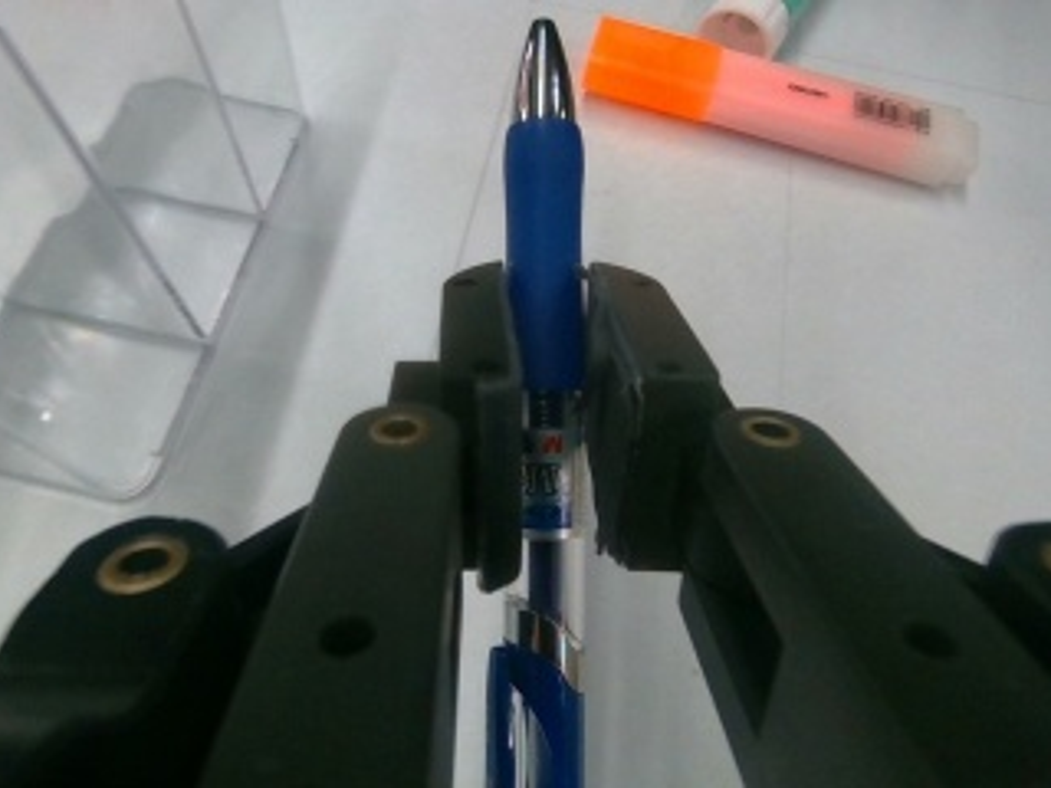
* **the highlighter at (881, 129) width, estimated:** 2.1 cm
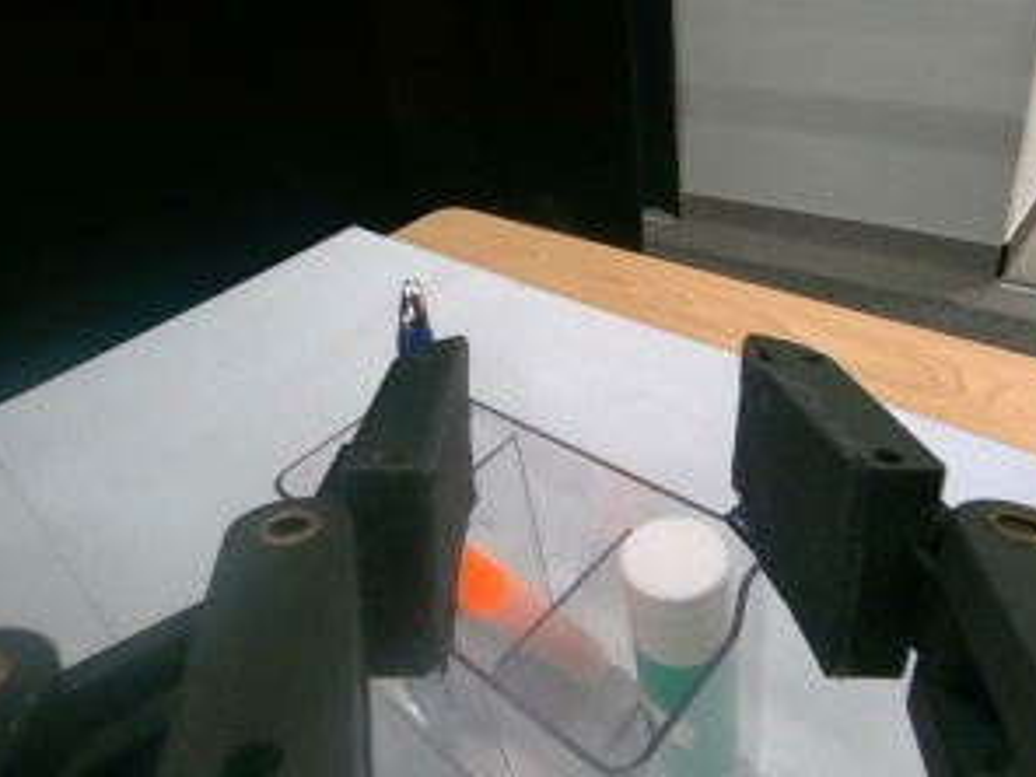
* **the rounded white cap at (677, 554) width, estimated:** 2.3 cm
